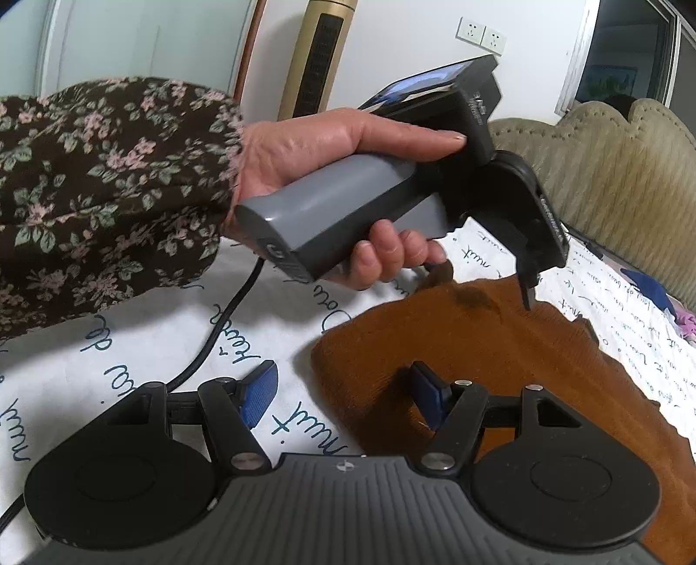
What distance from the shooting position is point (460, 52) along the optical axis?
2.704 feet

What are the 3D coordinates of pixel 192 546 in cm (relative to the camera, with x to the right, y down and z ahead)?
(-2.3, 3.8, 3.2)

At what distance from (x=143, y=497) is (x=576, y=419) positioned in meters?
0.10

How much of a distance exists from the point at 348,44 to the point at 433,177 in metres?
1.02

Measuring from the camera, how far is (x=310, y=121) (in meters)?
0.15

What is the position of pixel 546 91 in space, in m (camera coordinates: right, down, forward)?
(0.721, -0.721, 0.839)

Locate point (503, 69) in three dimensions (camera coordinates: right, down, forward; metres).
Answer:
(0.542, -0.765, 0.828)

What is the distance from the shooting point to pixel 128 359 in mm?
161

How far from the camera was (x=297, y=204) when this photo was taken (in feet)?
0.45

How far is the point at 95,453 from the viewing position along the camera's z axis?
4.6 cm

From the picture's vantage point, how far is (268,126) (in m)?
0.15

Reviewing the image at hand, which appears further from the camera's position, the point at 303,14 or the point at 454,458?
the point at 303,14

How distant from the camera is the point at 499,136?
93.7cm

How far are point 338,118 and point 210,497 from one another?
6.47 inches

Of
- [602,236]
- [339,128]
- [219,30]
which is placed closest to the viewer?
[339,128]

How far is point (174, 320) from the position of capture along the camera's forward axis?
0.20 m

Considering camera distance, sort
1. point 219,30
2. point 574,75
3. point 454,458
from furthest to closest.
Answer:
point 574,75 > point 219,30 > point 454,458

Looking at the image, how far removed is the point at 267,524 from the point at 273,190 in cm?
14.3

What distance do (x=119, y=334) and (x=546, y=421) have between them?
8.88 inches

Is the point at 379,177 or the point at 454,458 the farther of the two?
the point at 379,177

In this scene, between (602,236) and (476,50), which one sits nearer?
(476,50)

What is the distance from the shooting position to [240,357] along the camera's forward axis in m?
0.19

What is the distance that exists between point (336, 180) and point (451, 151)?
2.44 inches
